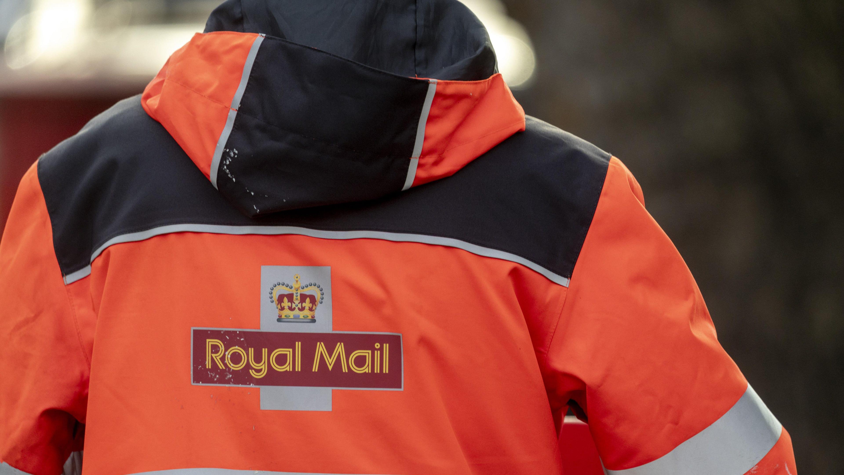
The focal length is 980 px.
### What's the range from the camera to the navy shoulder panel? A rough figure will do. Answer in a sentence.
The camera is 94 cm from the navy shoulder panel.

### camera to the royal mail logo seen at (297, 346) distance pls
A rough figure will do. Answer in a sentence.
The camera is 94 cm from the royal mail logo seen at (297, 346).

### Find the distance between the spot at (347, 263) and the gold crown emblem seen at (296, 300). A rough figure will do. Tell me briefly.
Roughly 6 cm in a straight line.

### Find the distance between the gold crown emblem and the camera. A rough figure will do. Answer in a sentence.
That's 93 cm.

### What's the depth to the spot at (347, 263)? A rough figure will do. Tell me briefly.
Roughly 94 cm from the viewpoint.

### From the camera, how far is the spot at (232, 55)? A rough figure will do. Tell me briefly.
Approximately 90 cm.

